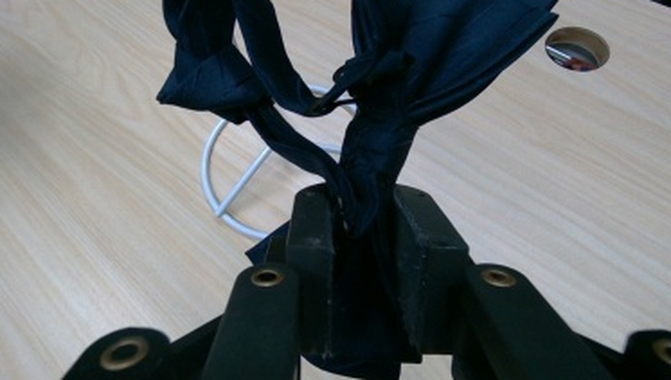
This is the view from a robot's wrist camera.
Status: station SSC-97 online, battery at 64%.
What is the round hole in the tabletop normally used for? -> It is normally used for passing cables through the table.
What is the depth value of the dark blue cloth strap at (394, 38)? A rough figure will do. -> 90 millimetres, roughly.
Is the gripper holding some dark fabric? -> Yes, dark blue fabric.
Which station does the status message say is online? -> SSC-97
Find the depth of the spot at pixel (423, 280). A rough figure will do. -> Looks like 75 millimetres.
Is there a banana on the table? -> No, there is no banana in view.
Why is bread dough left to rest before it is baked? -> Resting gives the yeast time to make gas so that the dough rises.
